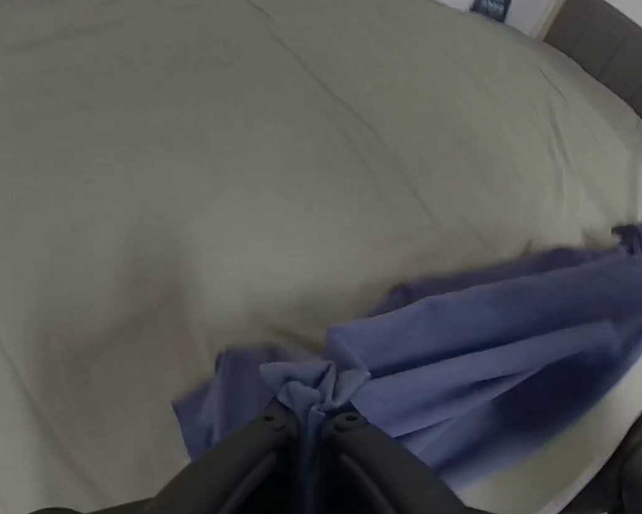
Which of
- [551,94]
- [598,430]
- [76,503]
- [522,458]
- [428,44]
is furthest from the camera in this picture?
[551,94]

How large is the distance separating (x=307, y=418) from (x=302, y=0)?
29.26 inches

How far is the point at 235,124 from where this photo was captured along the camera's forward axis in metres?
0.317

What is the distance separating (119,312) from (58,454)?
99mm

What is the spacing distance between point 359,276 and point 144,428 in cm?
17.7

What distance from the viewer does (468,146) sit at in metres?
0.398

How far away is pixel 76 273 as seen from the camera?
0.205 metres

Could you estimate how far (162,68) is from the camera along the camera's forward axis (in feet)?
1.143

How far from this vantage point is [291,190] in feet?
0.944

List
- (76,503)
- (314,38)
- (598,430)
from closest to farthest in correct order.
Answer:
(76,503)
(598,430)
(314,38)

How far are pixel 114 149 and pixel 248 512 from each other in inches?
12.02

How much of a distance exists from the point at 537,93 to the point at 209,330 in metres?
0.776

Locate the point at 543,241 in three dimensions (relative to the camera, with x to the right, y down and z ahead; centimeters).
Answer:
(24.7, -1.6, 34.2)

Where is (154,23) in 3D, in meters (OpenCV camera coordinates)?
(-0.249, -0.352, 0.417)

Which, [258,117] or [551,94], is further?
[551,94]

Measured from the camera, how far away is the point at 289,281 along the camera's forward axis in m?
0.242

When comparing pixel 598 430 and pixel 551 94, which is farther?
pixel 551 94

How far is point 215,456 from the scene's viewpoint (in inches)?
2.86

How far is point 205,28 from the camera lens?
428 mm

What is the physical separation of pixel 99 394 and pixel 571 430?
13.87 inches

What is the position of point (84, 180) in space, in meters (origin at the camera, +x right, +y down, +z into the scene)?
(-0.194, -0.063, 0.245)

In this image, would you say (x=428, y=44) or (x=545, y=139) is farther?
(x=428, y=44)

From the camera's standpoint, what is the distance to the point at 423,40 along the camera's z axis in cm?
59.1
